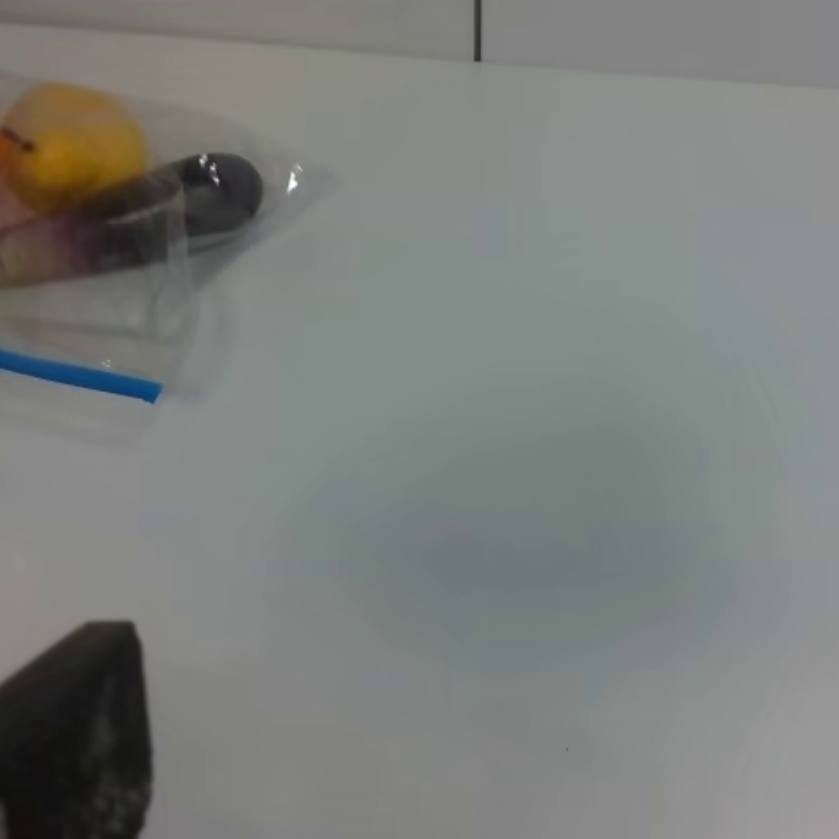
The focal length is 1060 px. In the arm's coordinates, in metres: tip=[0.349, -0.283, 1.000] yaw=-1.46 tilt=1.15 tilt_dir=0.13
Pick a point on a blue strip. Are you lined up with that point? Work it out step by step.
Blue strip: pixel (117, 383)
Where the gripper would land if lowered vertically: below the image
Gap right in the image ≈ -0.146 m
Gap up in the image ≈ 0.255 m
Image right, in the arm's axes = (cos(yaw), sin(yaw)) = (cos(-1.46), sin(-1.46)) = (0.111, -0.994)
Image up, in the arm's axes = (-sin(yaw), cos(yaw)) = (0.994, 0.111)
Move = gap right · image right + gap up · image up = -0.146 · (0.111, -0.994) + 0.255 · (0.994, 0.111) = (0.237, 0.173) m
Goal = tip + move = (0.349, -0.283) + (0.237, 0.173) = (0.586, -0.110) m
Distance to move = √(0.237² + 0.173²) = 0.293 m
Lined up (within 0.02 m)? 0.293 ≥ 0.02, so no
